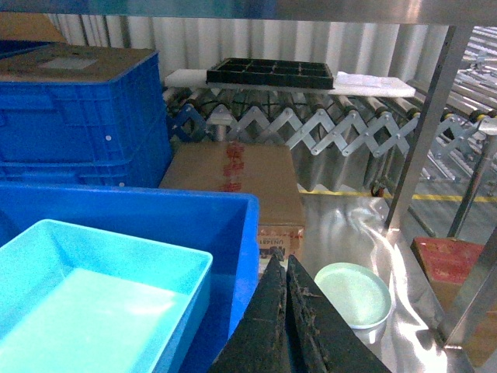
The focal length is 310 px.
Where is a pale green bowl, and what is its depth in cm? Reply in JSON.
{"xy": [354, 294], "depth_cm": 78.5}
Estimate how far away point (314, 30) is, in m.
1.517
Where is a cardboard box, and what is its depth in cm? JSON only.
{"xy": [237, 183], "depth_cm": 87.2}
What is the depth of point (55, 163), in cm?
63.6
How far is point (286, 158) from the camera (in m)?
1.000
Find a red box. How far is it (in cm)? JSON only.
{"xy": [450, 263], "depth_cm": 95.6}
